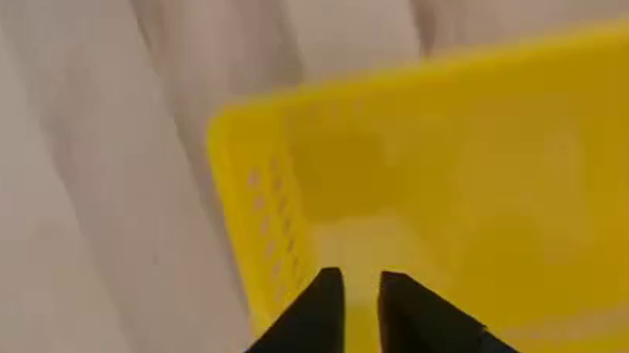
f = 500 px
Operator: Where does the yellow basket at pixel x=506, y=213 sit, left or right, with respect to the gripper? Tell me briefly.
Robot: To center on the yellow basket at pixel x=506, y=213, the arm must translate right.
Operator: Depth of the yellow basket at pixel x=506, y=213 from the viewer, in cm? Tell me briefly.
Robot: The yellow basket at pixel x=506, y=213 appears at a camera distance of 18.9 cm.
